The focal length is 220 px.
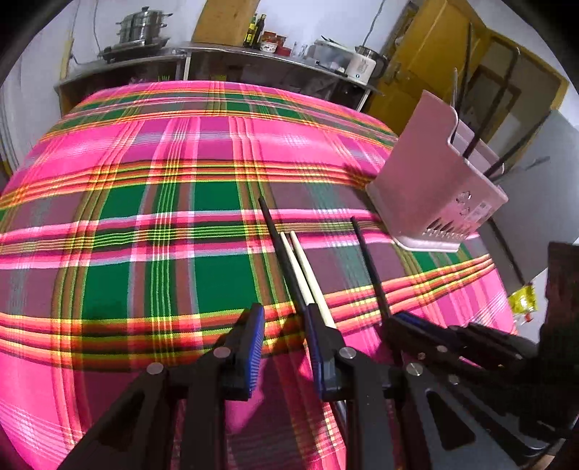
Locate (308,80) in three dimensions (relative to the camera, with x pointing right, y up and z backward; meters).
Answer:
(0.145, 1.158, -1.157)

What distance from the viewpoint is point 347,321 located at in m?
0.142

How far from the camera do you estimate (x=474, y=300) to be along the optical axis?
0.670ft

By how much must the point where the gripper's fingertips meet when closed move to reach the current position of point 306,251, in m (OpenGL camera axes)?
(0.014, 0.036, -0.033)

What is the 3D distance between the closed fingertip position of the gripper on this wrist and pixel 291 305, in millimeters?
8

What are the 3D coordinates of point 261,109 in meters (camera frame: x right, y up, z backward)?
(-0.040, 0.223, -0.292)

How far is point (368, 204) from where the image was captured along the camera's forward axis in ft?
0.741

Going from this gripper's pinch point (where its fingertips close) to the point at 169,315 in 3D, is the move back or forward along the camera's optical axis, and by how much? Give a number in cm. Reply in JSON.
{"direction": "back", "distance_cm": 2.0}

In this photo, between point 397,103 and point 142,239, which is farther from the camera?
point 397,103

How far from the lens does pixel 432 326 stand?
124 millimetres

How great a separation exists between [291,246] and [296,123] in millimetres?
231

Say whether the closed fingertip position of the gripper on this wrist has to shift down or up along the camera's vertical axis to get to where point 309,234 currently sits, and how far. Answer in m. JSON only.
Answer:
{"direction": "up", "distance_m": 0.049}

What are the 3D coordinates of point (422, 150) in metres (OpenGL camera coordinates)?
(0.126, 0.095, -0.164)

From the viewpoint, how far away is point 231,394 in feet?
0.221

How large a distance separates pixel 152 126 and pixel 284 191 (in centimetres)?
18.8

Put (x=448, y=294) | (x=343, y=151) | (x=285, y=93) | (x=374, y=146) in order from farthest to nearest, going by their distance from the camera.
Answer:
(x=285, y=93), (x=374, y=146), (x=343, y=151), (x=448, y=294)

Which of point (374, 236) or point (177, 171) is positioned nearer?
point (177, 171)

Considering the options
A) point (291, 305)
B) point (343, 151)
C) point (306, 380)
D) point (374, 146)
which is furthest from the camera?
point (374, 146)

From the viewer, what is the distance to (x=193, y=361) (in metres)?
0.101

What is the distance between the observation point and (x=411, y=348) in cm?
11.5

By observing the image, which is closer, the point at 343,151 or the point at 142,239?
the point at 142,239

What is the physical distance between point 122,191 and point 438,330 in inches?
10.35

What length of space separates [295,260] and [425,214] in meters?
0.131

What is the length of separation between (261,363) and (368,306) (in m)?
0.087

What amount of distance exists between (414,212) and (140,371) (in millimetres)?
245

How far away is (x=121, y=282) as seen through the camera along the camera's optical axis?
0.108 metres

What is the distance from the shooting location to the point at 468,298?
0.200m
